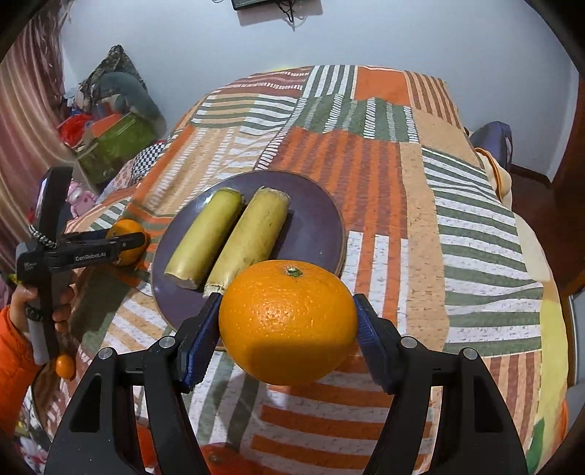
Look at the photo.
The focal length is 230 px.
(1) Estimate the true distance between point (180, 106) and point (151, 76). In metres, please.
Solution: approx 0.32 metres
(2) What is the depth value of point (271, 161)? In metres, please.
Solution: About 0.29 metres.
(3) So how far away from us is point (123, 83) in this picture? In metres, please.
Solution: Depth: 0.86 metres.
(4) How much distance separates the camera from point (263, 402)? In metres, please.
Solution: Somewhere near 0.12 metres.
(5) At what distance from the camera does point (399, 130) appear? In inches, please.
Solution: About 11 inches from the camera.
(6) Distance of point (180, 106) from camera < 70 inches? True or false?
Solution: true
